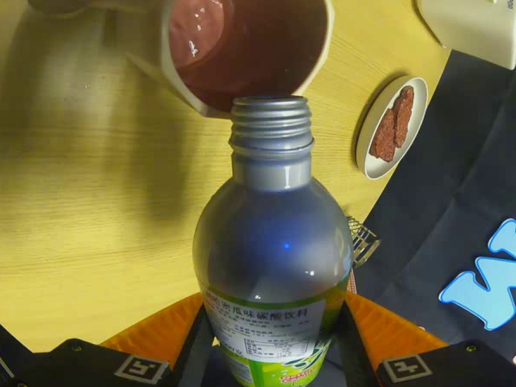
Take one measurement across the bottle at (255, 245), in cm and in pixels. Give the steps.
Actual size ~ 5.7 cm
Opposite edges: (193, 245), (350, 245)
Size in the image = 350 - 193 = 157 px
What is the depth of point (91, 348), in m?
0.067
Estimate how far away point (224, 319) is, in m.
0.099
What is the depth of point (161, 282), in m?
0.336
